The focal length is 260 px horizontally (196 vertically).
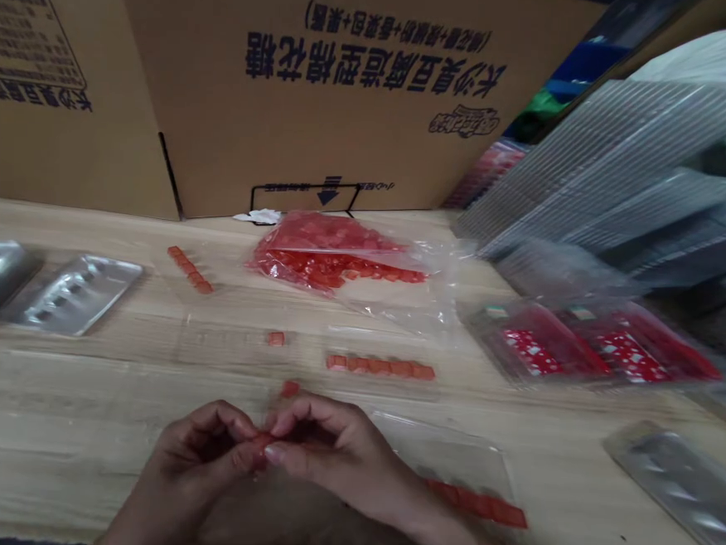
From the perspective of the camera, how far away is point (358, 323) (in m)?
0.402

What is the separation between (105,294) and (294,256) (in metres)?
0.283

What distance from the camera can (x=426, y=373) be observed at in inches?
15.10

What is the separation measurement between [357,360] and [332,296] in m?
0.122

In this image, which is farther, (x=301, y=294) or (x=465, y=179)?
(x=465, y=179)

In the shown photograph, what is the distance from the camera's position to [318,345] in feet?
1.185

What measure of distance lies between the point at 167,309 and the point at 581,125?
2.340 ft

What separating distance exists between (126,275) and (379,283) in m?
0.411

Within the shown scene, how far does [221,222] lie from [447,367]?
1.598ft

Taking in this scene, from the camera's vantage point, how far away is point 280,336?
329 mm

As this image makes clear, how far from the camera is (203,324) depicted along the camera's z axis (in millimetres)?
313

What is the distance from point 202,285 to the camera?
34.2cm

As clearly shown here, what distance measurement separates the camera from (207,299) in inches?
13.57

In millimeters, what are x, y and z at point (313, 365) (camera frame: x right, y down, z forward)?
(-64, 158, 340)

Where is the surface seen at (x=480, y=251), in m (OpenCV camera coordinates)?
(0.229, -0.060, 0.647)

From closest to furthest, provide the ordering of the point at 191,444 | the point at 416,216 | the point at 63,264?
the point at 191,444 < the point at 63,264 < the point at 416,216

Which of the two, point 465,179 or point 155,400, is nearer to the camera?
point 155,400

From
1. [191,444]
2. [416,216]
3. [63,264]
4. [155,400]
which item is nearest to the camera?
[191,444]

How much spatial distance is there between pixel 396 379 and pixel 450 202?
64.0cm

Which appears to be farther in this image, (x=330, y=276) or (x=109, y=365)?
(x=330, y=276)

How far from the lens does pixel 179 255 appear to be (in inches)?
14.08

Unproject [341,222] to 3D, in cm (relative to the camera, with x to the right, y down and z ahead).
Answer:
(-3.9, -12.4, 49.3)

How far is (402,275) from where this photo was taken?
0.518 metres
